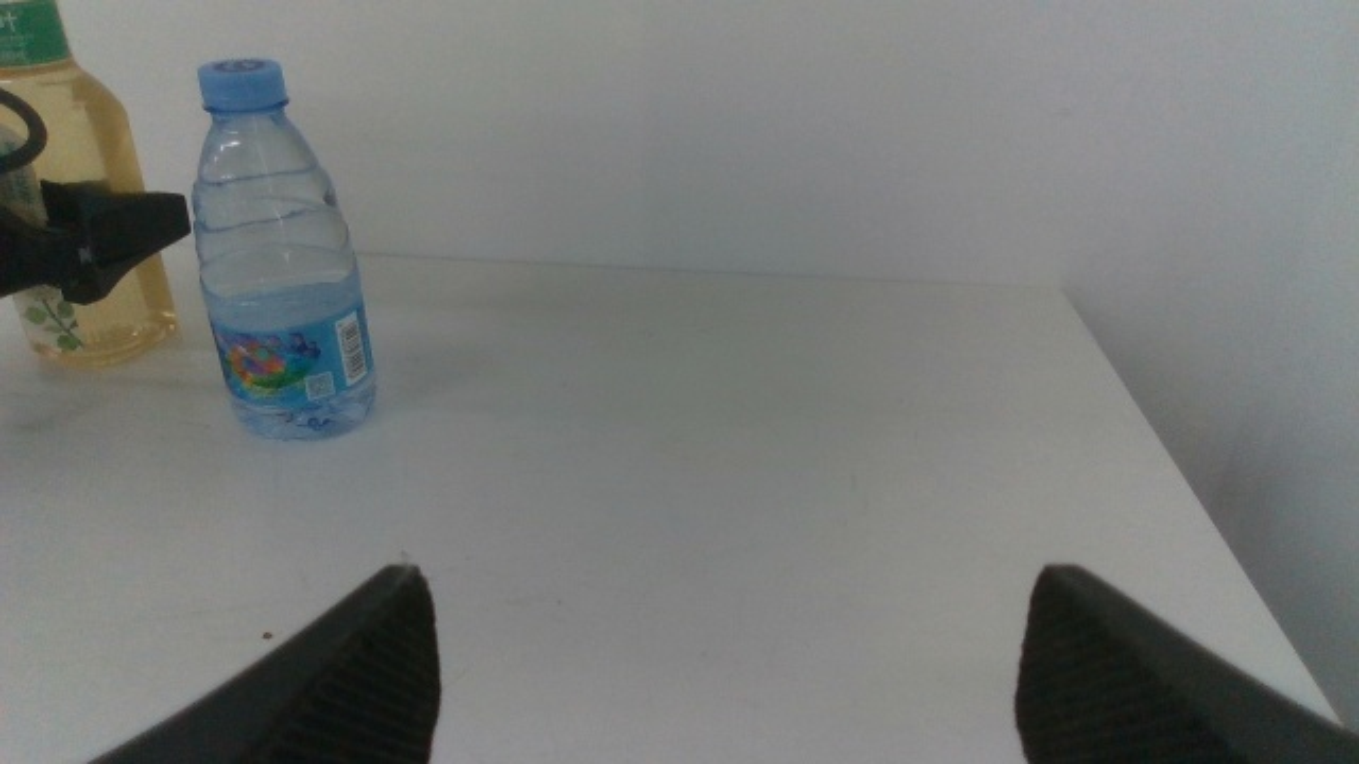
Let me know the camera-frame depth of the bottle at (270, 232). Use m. About 0.399 m
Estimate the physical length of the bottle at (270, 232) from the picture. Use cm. About 16.4 cm
